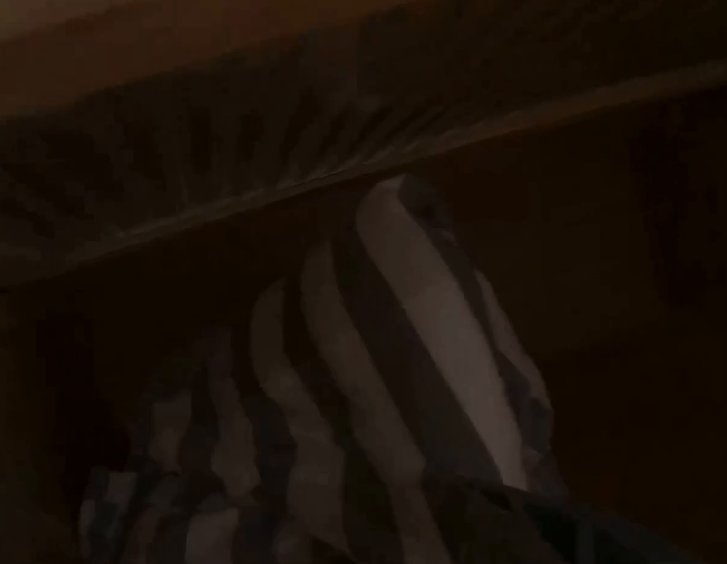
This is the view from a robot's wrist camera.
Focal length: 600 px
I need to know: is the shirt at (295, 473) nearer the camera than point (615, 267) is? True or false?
true
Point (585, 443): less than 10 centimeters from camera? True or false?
false
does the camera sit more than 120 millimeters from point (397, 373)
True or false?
true
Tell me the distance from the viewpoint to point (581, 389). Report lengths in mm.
roughly 339 millimeters
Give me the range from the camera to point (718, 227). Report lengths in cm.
roughly 36.5 centimeters
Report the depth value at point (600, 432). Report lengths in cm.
roughly 28.1 centimeters
